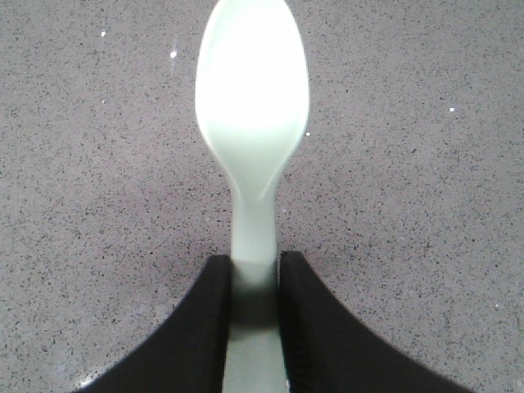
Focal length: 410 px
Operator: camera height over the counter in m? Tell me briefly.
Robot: The camera is 0.372 metres above the counter.
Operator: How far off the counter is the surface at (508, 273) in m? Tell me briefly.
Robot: Relative to the counter, the height of the surface at (508, 273) is 0.000 metres.
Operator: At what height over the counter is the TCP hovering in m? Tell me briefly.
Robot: To bring its tips level with the counter, the hand must descend 0.249 metres.
